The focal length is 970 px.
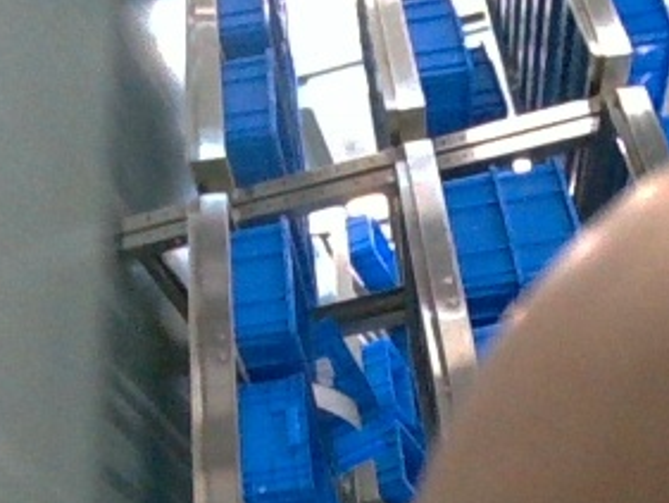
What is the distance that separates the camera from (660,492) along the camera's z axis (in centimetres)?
5.3

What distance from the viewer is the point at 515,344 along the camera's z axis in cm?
6.9

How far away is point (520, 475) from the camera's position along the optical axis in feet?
0.196

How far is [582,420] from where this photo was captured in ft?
0.191

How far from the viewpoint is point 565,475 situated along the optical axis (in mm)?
57

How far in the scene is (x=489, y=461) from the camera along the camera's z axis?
0.063 m

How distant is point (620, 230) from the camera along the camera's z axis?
0.067m

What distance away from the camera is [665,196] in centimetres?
6.6
